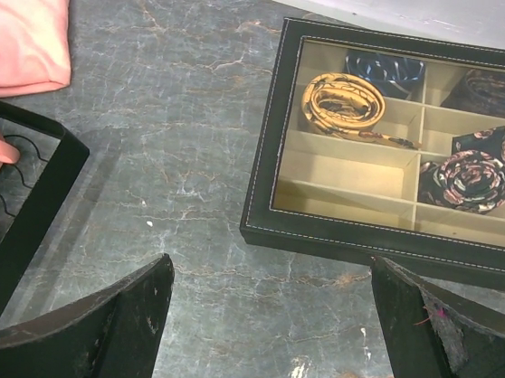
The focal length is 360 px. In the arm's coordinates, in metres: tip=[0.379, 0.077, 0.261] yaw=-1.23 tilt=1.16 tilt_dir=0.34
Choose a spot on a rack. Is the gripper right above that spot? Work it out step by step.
Rack: pixel (35, 207)
Going straight down, the gripper lands at: (274, 303)
Error right in the image ≈ -0.243 m
Error up in the image ≈ 0.095 m
Image right, in the arm's axes = (cos(yaw), sin(yaw)) = (cos(-1.23), sin(-1.23)) = (0.334, -0.942)
Image up, in the arm's axes = (-sin(yaw), cos(yaw)) = (0.942, 0.334)
Move = error right * image right + error up * image up = -0.243 * (0.334, -0.942) + 0.095 * (0.942, 0.334) = (0.008, 0.261) m
Target = tip + move = (0.379, 0.077) + (0.008, 0.261) = (0.387, 0.338) m
Distance to move = sqrt(0.008^2 + 0.261^2) = 0.261 m
Lined up (within 0.02 m)? 0.261 >= 0.02, so no
